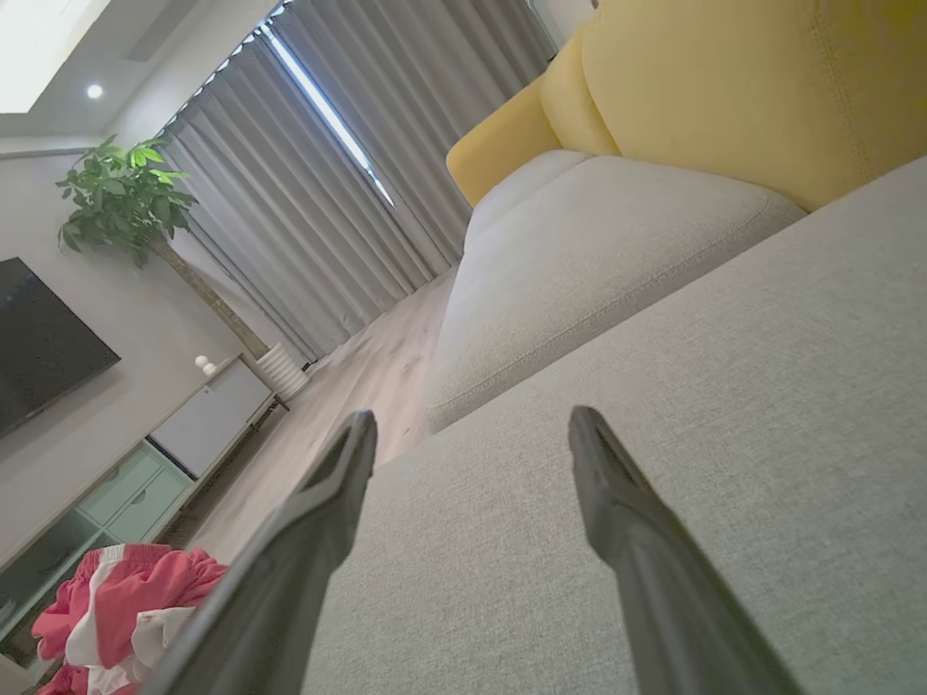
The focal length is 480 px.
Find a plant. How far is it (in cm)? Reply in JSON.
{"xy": [127, 198], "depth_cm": 281.4}
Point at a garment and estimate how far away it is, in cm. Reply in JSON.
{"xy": [127, 603], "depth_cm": 37.8}
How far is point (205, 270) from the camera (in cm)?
370.2
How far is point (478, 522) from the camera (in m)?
0.31
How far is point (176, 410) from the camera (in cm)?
242.6
